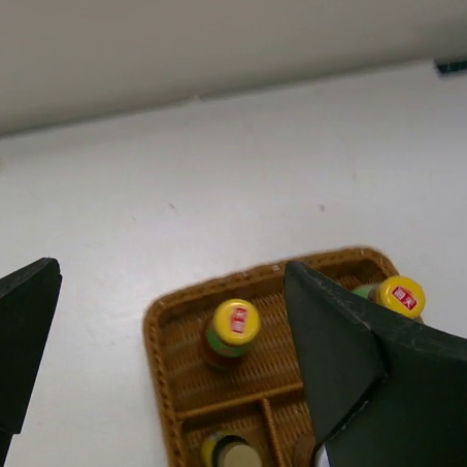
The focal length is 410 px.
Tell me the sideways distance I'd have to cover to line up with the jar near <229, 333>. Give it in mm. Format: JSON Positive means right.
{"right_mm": 47}
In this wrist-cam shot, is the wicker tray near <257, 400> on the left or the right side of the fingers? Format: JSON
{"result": "right"}
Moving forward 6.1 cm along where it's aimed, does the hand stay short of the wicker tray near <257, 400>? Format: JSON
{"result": false}
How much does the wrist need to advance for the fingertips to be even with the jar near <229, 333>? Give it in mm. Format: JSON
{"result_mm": 76}
